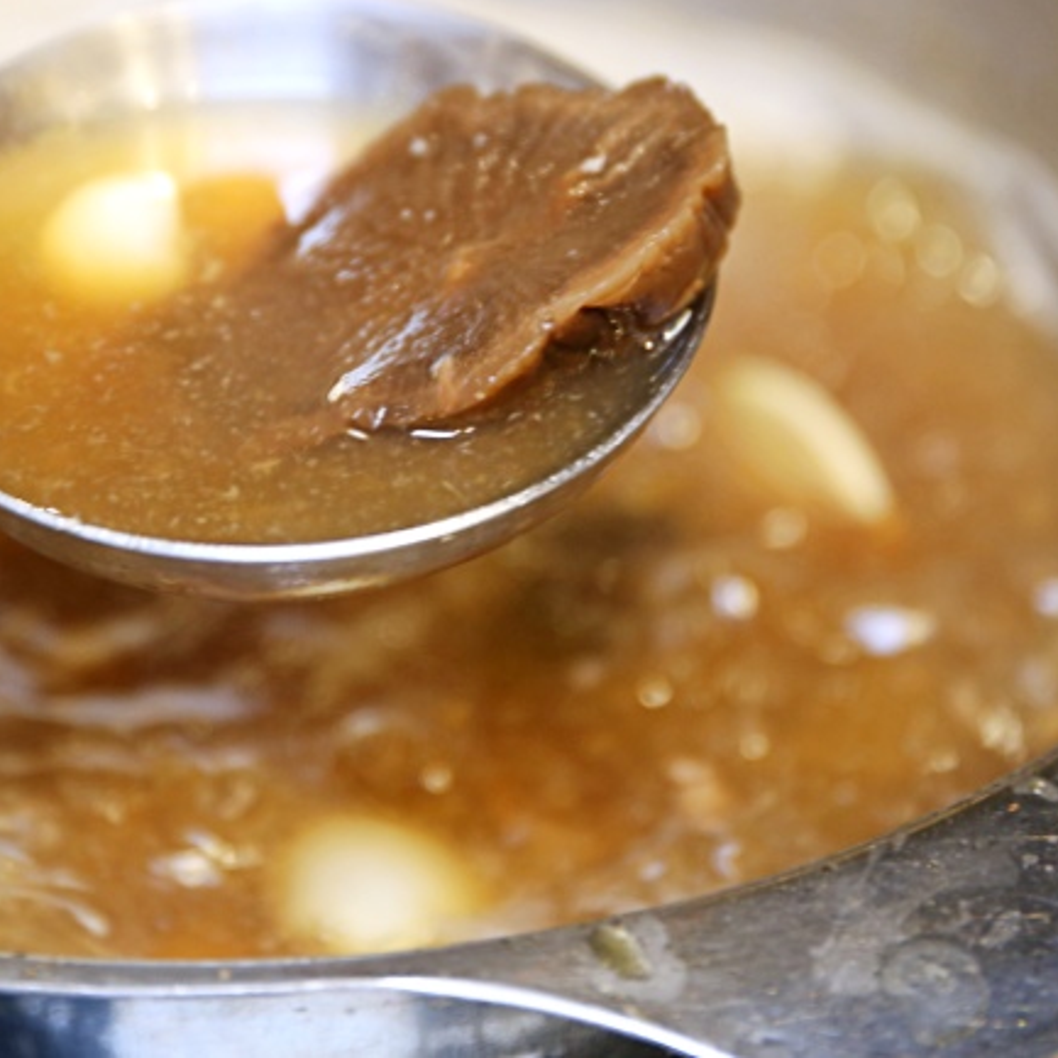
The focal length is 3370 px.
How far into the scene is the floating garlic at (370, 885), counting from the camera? 34.0 cm.
